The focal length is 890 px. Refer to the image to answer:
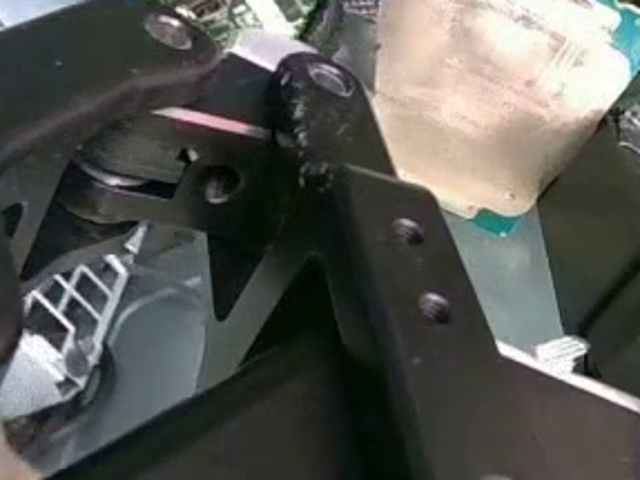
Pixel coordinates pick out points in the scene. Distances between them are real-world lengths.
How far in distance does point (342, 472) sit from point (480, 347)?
0.055 feet

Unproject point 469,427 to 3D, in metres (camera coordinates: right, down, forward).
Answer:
(0.012, 0.014, 0.069)

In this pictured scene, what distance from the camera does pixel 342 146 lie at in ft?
0.33

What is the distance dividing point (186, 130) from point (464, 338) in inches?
1.75

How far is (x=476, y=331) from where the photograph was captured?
79 millimetres

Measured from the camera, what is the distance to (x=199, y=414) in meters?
0.07

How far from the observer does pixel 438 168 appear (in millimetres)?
153

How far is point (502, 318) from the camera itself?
0.30 meters

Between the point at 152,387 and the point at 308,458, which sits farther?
the point at 152,387

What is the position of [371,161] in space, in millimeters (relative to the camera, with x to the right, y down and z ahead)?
(6, -9, 101)

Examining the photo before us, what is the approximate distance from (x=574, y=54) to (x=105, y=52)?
7.5 cm

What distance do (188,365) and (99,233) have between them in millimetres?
257

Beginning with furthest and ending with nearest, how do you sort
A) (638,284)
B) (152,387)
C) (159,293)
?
(159,293) → (152,387) → (638,284)

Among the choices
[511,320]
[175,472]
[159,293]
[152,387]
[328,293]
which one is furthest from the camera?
[159,293]

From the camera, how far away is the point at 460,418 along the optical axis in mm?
70

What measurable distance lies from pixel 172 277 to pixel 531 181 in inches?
10.30

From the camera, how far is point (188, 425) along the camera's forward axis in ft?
0.23

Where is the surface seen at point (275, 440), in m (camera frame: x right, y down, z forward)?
(-0.003, 0.015, 0.070)

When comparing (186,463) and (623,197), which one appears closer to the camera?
(186,463)

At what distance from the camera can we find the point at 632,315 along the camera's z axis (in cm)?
11.8

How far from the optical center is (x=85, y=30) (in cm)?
9.9

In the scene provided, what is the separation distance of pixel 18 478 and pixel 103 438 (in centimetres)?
29.2
